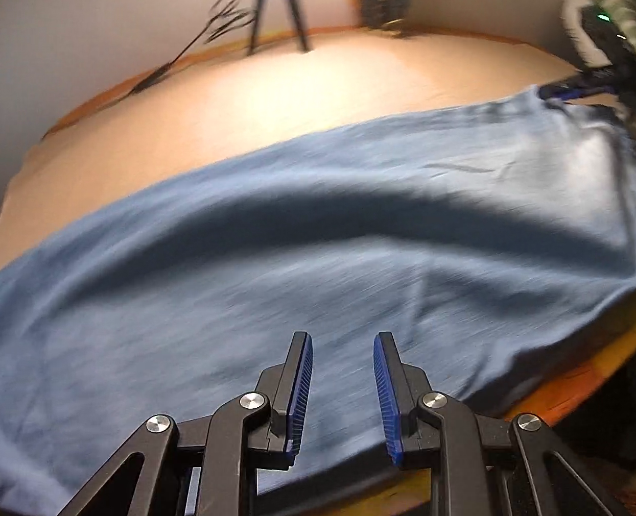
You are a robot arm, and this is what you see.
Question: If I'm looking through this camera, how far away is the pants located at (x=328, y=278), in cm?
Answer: 15.3 centimeters.

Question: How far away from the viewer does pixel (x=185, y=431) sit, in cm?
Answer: 7.0 centimeters.

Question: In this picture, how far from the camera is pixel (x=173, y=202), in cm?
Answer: 18.8 centimeters.

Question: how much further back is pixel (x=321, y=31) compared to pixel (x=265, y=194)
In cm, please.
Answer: 22.3 centimeters.

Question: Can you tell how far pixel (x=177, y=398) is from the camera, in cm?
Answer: 12.5 centimeters.

